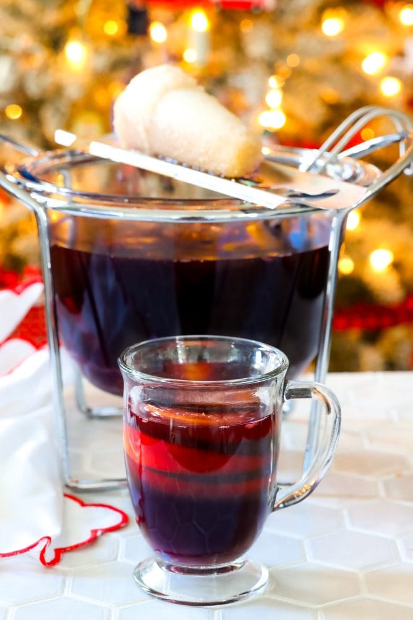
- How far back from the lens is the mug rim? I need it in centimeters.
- Approx. 60.4 cm
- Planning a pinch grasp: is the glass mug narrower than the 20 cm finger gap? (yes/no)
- Yes
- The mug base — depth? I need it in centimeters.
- Approx. 64.2 cm
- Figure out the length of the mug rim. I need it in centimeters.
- Approx. 8.8 cm
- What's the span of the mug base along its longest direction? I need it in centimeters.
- Approx. 6.9 cm
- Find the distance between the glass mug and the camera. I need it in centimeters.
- Approx. 61.9 cm
